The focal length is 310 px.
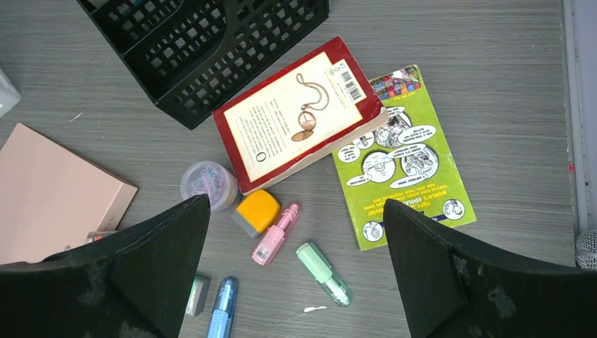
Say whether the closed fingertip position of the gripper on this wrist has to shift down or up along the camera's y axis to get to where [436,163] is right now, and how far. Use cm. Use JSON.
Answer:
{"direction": "up", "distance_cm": 2.4}

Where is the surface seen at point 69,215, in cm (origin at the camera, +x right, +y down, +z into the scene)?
(-31.6, 6.3, 41.3)

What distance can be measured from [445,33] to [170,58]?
381 mm

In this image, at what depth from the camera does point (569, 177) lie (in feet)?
1.156

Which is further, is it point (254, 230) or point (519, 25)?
point (519, 25)

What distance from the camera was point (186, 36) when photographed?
41.4 cm

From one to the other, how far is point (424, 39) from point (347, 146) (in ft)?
0.627

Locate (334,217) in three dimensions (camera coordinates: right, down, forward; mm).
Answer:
(43, 60, 379)

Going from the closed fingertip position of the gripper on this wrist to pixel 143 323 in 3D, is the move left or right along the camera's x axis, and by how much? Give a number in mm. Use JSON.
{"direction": "left", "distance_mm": 44}

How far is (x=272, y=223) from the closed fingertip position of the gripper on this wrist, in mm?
238

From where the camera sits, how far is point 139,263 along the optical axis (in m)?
0.087

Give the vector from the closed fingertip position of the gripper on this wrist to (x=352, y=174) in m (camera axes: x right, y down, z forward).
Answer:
(0.065, -0.012, 0.214)

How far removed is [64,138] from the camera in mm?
458

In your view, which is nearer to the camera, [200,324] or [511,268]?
[511,268]

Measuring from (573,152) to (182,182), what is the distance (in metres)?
0.465

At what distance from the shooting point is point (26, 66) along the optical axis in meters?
0.497

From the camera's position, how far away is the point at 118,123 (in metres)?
0.451

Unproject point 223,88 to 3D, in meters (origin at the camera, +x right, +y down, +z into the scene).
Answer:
(-0.103, -0.109, 0.407)

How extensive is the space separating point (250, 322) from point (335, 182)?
20.1cm

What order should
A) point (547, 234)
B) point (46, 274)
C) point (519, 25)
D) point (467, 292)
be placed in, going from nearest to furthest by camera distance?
point (46, 274) < point (467, 292) < point (547, 234) < point (519, 25)

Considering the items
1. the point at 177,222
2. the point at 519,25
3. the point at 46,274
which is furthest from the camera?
the point at 519,25

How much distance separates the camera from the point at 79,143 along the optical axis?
1.485ft

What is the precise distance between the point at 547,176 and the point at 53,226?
2.094 ft

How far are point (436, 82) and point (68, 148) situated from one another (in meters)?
0.537

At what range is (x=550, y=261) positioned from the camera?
33.7 cm

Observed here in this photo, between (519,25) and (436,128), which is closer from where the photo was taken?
(436,128)

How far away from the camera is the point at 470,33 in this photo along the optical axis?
40.5 centimetres
